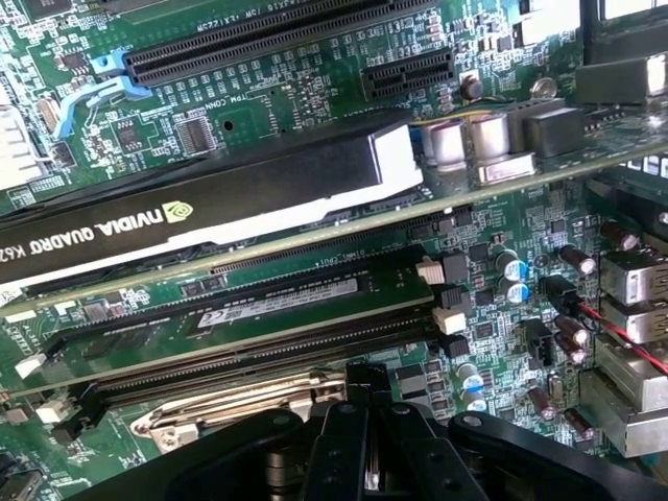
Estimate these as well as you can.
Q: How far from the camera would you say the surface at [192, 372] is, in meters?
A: approximately 0.165 m
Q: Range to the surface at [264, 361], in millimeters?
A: approximately 160 mm
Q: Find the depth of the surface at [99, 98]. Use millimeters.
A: approximately 112 mm
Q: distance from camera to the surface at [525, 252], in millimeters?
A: approximately 149 mm
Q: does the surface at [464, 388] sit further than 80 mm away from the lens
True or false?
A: true
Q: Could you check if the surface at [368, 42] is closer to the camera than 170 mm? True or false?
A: true
